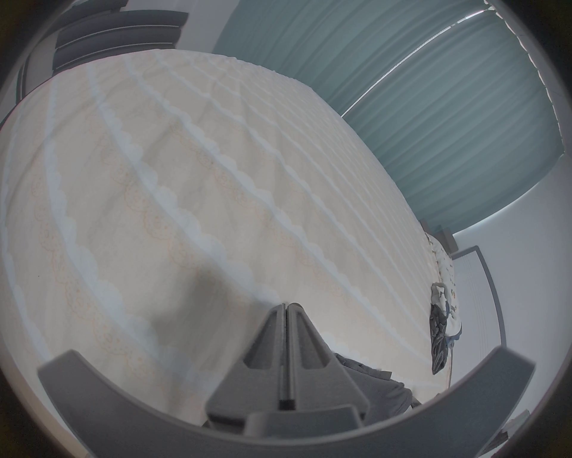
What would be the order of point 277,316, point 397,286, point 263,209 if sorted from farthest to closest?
point 397,286 > point 263,209 > point 277,316

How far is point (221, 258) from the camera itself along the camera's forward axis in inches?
4.42

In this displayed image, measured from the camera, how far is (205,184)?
0.128 m

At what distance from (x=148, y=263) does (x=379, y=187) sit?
666 mm

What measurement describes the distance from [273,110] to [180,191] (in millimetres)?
285

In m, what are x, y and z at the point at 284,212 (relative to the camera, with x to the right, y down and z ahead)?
(-0.001, -0.019, 0.172)

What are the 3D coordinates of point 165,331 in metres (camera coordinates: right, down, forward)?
(-0.074, 0.063, 0.069)

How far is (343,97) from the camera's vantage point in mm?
998

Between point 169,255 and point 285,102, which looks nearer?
point 169,255

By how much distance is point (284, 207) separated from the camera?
0.174m

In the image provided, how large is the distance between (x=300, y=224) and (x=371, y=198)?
12.38 inches

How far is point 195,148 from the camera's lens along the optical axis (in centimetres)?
13.6

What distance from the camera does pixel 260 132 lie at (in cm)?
21.2

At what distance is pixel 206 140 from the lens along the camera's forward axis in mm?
148

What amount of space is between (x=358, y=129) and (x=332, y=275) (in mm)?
1442

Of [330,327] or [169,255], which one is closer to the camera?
[169,255]

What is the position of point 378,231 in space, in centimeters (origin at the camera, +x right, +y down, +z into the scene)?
(21.6, 0.6, 32.5)

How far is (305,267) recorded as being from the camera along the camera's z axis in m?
0.157

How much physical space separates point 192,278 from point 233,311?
0.121 feet

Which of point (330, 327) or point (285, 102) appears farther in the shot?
point (285, 102)

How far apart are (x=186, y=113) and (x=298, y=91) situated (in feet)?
2.117

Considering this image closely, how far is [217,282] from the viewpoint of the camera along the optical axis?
0.339 ft

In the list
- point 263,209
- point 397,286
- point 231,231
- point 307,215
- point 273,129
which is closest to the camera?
point 231,231
